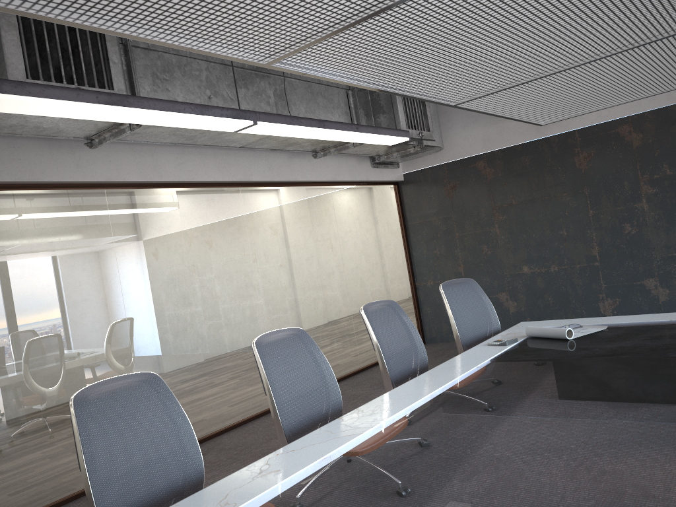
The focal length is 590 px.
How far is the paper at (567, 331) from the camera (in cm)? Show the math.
Endpoints: (525, 334), (606, 328)
Physical span ≈ 53.8 cm
Span in the image = √((606 − 525)² + (334 − 328)²) = 81 px
Depth = focal length × physical span ÷ span in the image = 590 × 53.8 ÷ 81 = 391.9 cm
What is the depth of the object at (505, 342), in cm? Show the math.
Endpoints: (488, 344), (518, 341)
Physical span ≈ 19.8 cm
Span in the image = √((518 − 488)² + (344 − 341)²) = 30 px
Depth = focal length × physical span ÷ span in the image = 590 × 19.8 ÷ 30 = 389.4 cm
